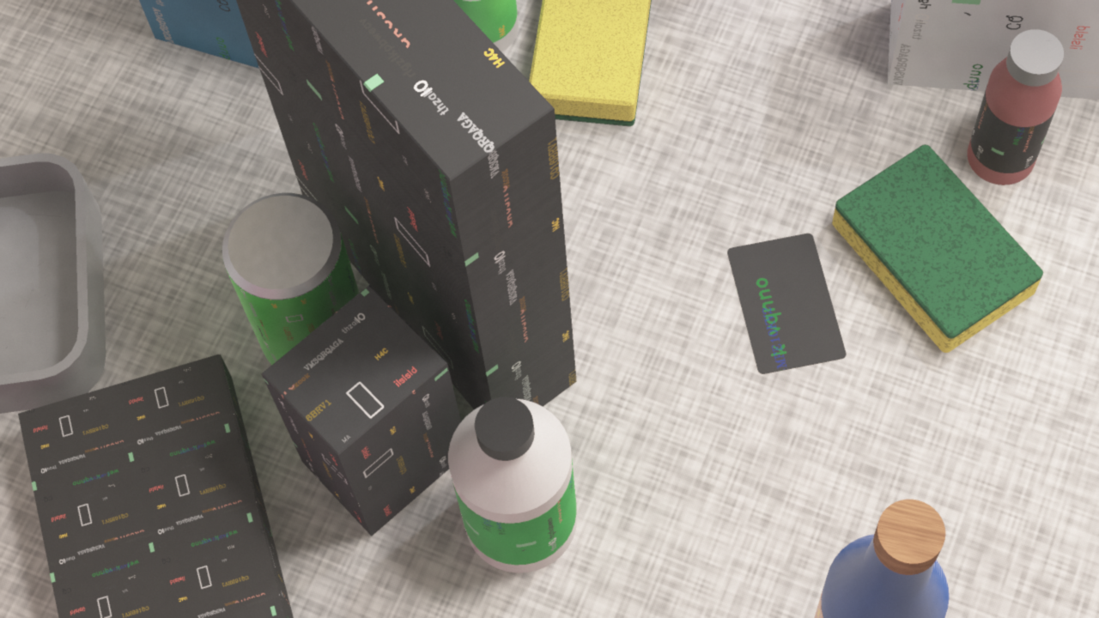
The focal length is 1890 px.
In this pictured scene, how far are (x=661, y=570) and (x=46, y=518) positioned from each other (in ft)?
1.146

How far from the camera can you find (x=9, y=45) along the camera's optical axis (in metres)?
1.246

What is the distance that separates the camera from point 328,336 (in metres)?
0.998

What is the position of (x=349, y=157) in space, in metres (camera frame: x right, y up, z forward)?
(-0.103, 0.078, 0.975)

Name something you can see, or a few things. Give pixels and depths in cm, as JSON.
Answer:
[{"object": "box", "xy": [430, 178], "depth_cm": 85.4}]

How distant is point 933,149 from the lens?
46.49 inches

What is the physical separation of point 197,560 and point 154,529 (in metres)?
0.032

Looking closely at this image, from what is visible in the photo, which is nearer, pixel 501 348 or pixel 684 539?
pixel 501 348

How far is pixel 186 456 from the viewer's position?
1.078 metres

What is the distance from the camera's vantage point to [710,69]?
1213 mm

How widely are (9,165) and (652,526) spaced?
45.2 centimetres

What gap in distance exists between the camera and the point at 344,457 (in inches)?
38.46

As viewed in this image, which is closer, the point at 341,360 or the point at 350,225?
the point at 341,360

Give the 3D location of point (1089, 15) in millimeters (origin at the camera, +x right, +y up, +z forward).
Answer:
(318, 173, 1110)

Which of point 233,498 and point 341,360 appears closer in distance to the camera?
point 341,360

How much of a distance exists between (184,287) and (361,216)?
17.4 centimetres

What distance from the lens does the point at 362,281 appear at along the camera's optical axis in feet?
3.805

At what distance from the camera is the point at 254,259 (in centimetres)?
103.2
